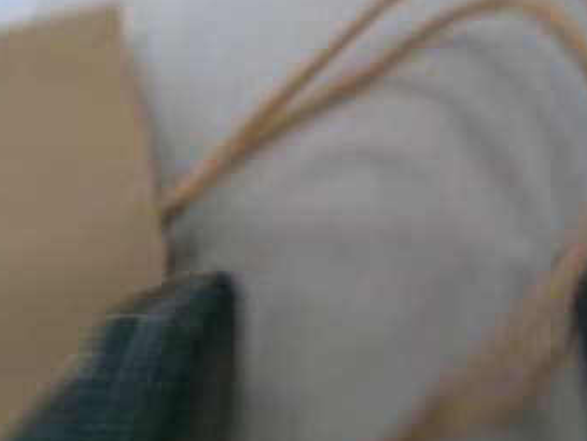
So how far away from us is the surface at (322, 315) in this picture, in mm?
Answer: Relative to the camera, the surface at (322, 315) sits at a depth of 122 mm.
So how far away from us is the surface at (205, 296) in this picture, in mm?
Answer: Relative to the camera, the surface at (205, 296) sits at a depth of 86 mm.
So how far away from us is the surface at (327, 377) in this picture, in mm?
Answer: Relative to the camera, the surface at (327, 377) sits at a depth of 115 mm.
So how far away from us is the surface at (443, 349) in this picture, in mm?
Answer: Relative to the camera, the surface at (443, 349) sits at a depth of 109 mm.
So how far away from us is the surface at (388, 85) in this picture, in mm?
Answer: Relative to the camera, the surface at (388, 85) sits at a depth of 140 mm.
So how far away from us is the surface at (450, 327) in this picture, in mm?
Answer: Relative to the camera, the surface at (450, 327) sits at a depth of 110 mm.
Need depth of the surface at (568, 257) from the camera. Answer in mm.
Answer: In camera coordinates, the surface at (568, 257) has a depth of 106 mm.
